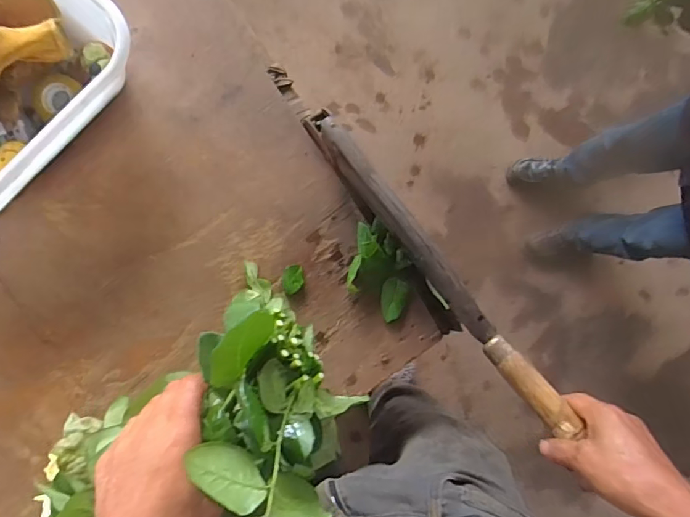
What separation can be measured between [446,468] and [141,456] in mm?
354

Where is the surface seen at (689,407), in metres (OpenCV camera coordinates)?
(1.013, 0.436, 1.439)

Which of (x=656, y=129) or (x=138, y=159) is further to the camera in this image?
(x=656, y=129)

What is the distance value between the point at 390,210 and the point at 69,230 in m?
0.363

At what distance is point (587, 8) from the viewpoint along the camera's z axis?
1293mm

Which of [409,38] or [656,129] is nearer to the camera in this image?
[656,129]

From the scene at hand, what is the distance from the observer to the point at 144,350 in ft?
1.822

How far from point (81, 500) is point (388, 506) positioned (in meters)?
0.278

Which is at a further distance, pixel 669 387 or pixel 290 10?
pixel 669 387

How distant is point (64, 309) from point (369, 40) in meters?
1.072

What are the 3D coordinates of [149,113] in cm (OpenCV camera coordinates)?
(-22.8, -17.0, 56.3)

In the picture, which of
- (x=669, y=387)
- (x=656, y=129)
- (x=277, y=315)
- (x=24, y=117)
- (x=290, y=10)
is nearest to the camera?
(x=277, y=315)

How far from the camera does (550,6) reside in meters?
1.317

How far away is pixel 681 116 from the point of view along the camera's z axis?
0.847 m

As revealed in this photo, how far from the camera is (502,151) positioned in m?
1.317

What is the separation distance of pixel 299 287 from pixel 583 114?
1.154 m

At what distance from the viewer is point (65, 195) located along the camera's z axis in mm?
555

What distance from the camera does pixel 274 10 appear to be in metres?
1.280

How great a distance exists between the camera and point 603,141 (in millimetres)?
1077

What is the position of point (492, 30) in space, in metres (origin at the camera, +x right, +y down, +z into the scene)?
(0.413, -0.638, 1.335)

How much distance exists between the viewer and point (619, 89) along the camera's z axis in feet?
4.384

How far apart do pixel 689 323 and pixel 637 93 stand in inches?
26.11

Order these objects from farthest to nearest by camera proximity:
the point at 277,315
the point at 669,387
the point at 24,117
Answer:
the point at 669,387
the point at 24,117
the point at 277,315
